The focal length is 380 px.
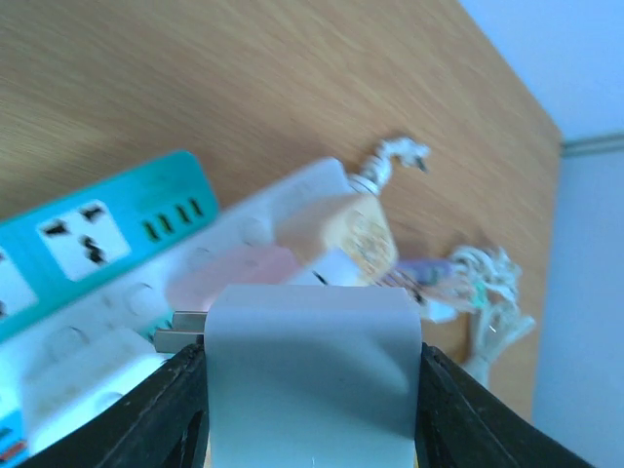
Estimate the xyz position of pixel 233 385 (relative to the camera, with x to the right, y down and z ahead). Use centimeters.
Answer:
(-1.7, 3.6, 8.8)

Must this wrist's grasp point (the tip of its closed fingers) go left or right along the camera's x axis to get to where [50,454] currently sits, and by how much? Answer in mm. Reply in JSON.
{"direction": "left", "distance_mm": 35}

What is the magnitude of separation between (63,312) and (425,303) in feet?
0.855

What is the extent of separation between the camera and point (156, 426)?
0.203ft

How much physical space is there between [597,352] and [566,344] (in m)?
0.042

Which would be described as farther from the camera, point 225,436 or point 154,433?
point 225,436

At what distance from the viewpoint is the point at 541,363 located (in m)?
0.667

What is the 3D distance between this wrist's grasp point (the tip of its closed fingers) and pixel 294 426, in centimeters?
1.4

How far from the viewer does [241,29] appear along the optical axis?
0.293 metres

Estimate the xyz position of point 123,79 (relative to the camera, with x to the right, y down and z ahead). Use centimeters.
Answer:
(-11.8, -9.6, 24.0)

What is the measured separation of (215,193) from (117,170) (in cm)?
6.8

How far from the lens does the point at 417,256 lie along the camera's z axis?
433mm

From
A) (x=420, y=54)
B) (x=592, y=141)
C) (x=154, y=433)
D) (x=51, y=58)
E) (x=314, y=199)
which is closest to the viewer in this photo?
(x=154, y=433)

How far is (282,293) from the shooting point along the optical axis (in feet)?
0.322

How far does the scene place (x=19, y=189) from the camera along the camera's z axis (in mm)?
207

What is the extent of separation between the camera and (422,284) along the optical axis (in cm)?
29.6

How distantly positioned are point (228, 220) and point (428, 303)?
182 millimetres

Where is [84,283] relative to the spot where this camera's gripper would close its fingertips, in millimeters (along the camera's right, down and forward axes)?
(-120, -6, 106)

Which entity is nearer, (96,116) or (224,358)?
(224,358)

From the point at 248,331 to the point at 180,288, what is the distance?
145 millimetres

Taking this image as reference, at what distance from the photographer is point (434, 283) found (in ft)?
0.947

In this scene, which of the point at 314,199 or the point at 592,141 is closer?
the point at 314,199

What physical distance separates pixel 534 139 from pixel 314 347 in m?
0.691

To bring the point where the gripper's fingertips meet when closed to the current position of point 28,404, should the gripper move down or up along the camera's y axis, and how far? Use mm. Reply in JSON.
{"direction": "down", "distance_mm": 40}

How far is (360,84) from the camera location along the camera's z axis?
14.73 inches

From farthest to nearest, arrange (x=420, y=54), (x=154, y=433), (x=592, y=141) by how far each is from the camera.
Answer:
1. (x=592, y=141)
2. (x=420, y=54)
3. (x=154, y=433)

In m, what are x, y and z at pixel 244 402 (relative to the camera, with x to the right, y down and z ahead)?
(-0.015, 0.040, 0.088)
